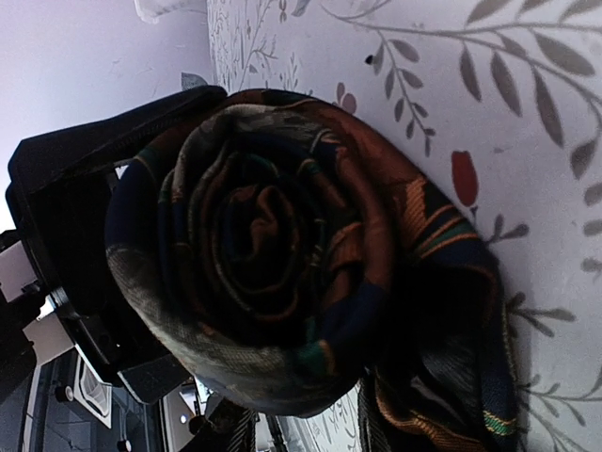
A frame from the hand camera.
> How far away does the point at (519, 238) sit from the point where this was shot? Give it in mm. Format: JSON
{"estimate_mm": 40}
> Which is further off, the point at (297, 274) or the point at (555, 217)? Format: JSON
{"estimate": "point at (297, 274)"}
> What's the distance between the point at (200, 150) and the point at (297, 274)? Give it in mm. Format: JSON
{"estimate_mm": 36}
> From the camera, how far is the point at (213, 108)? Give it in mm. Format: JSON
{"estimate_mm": 89}
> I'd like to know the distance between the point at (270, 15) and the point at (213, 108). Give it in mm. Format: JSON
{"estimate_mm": 82}
